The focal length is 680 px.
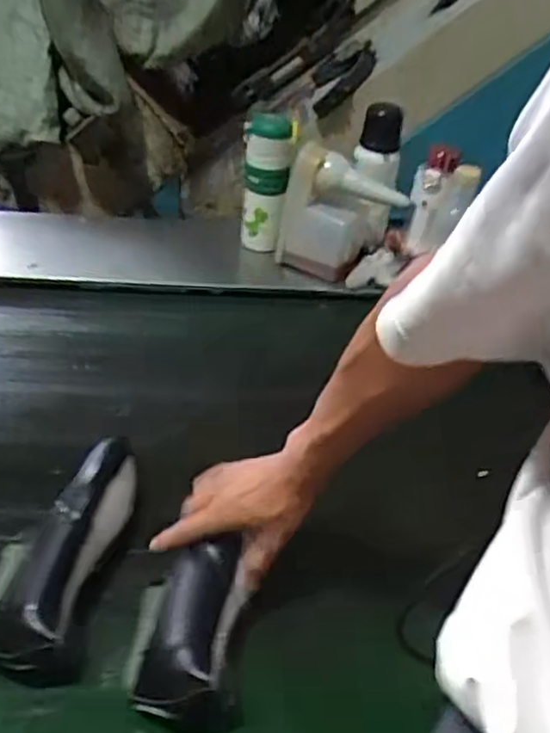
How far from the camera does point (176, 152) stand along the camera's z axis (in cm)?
142.7

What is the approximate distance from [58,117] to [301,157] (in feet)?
1.83

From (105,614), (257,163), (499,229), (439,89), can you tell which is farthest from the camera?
(439,89)

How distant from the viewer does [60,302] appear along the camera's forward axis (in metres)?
1.04

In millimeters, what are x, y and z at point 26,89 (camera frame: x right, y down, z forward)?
(-463, -515, 1256)

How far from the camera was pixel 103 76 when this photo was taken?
1183 millimetres

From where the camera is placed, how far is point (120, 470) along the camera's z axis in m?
0.75

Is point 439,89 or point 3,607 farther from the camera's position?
point 439,89

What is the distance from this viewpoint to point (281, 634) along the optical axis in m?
0.65

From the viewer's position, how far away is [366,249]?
3.788ft

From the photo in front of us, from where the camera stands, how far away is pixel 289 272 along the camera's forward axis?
3.715 feet

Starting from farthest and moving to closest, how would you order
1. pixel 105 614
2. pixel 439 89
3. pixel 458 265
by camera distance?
1. pixel 439 89
2. pixel 105 614
3. pixel 458 265

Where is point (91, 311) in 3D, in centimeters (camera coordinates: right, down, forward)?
(-28.2, -8.6, 103.8)

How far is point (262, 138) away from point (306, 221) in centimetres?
14.6

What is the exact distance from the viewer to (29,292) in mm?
1044

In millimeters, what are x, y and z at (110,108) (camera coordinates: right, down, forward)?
(-311, -488, 1277)

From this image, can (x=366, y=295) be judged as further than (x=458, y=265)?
Yes

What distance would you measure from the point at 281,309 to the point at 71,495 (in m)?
0.51

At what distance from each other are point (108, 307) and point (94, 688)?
581 millimetres

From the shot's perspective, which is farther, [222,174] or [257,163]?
[222,174]

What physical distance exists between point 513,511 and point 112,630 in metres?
0.46

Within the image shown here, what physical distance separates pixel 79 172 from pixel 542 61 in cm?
90.7

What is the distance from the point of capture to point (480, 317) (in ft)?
1.07
